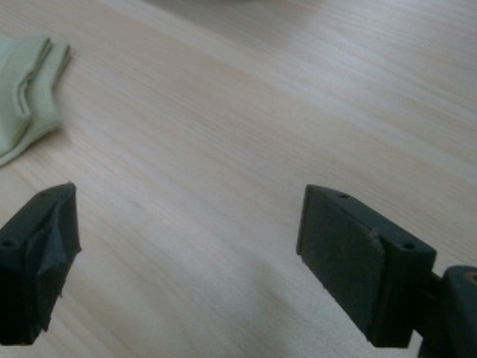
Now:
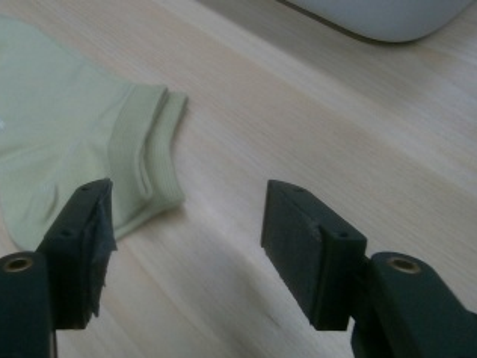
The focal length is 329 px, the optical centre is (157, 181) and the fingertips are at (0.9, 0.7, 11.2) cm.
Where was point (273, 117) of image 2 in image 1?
[146, 56]
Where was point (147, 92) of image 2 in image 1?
[31, 43]
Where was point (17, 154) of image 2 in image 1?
out of view
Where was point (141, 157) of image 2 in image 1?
[22, 89]
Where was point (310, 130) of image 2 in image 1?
[177, 64]
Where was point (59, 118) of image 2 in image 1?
out of view
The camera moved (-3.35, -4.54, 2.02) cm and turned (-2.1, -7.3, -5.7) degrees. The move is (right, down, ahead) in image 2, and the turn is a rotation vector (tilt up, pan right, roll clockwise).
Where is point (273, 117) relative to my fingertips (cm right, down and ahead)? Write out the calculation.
Match in image 1: (146, 56)
Lens distortion: small
With the camera's turn undone = (146, 56) rotated by (2.1, 7.3, 5.7) degrees = (201, 43)
Disparity in y = 43 − 117 = -74 px
Pixels from centre = 43 − 181 = -138 px
Depth = (focal length × move down − pixels from centre × move ahead) / disparity = (329 × (-4.54) − (-138) × 2.02) / (-74) = (-1493.66 − (-278.76)) / (-74) = -1214.9 / (-74) = 16.4 cm
Right of the camera = (x − centre x) × depth / focal length = (273 − 157) × 16.4 / 329 = 5.8 cm
Down from the camera = (y − centre y) × depth / focal length = (117 − 181) × 16.4 / 329 = -3.2 cm
Offset = (right, down, depth) − fingertips = (5.8, -3.2, 16.4) − (0.9, 0.7, 11.2) = (4.9, -3.9, 5.2) cm
Between the fingers? no
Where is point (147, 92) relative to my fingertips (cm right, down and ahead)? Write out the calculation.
Match in image 1: (31, 43)
Lens distortion: small
With the camera's turn undone = (31, 43) rotated by (2.1, 7.3, 5.7) degrees = (90, 24)
Disparity in y = 24 − 92 = -68 px
Pixels from centre = 24 − 181 = -157 px
Depth = (focal length × move down − pixels from centre × move ahead) / disparity = (329 × (-4.54) − (-157) × 2.02) / (-68) = (-1493.66 − (-317.14)) / (-68) = -1176.52 / (-68) = 17.3 cm
Right of the camera = (x − centre x) × depth / focal length = (147 − 157) × 17.3 / 329 = -0.5 cm
Down from the camera = (y − centre y) × depth / focal length = (92 − 181) × 17.3 / 329 = -4.7 cm
Offset = (right, down, depth) − fingertips = (-0.5, -4.7, 17.3) − (0.9, 0.7, 11.2) = (-1.4, -5.4, 6.1) cm
Between the fingers? no
